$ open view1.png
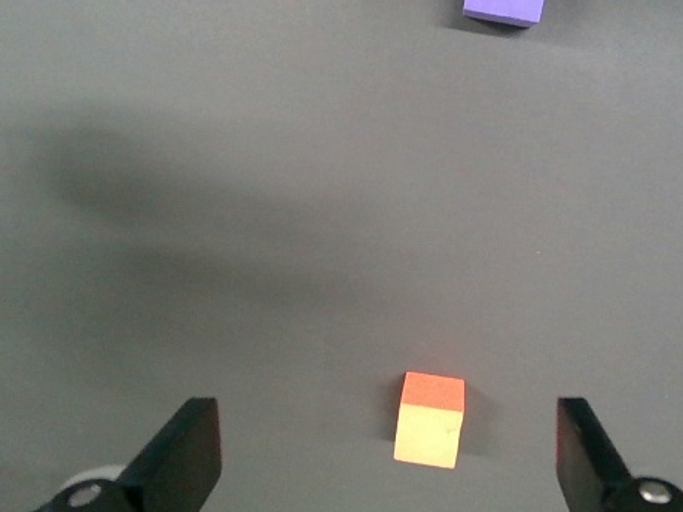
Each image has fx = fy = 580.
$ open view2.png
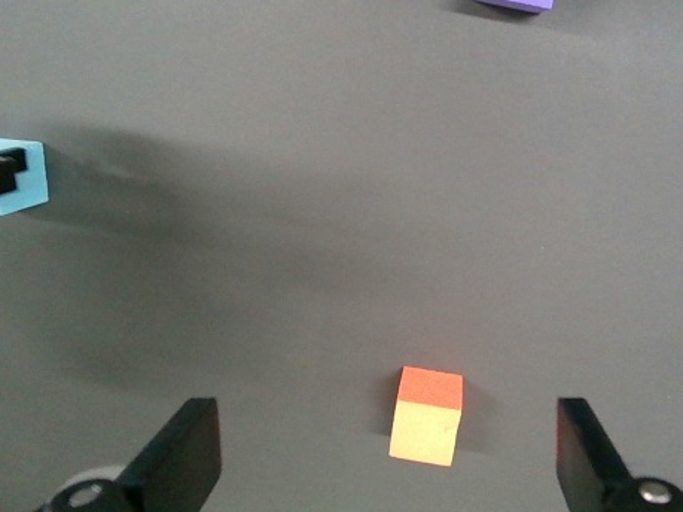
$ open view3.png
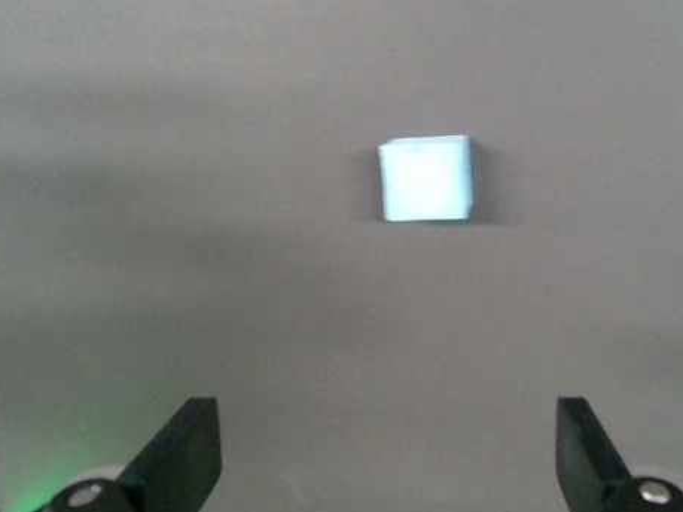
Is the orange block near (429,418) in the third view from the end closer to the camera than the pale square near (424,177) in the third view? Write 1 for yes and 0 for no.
0
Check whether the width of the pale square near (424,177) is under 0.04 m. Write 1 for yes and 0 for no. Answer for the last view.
0
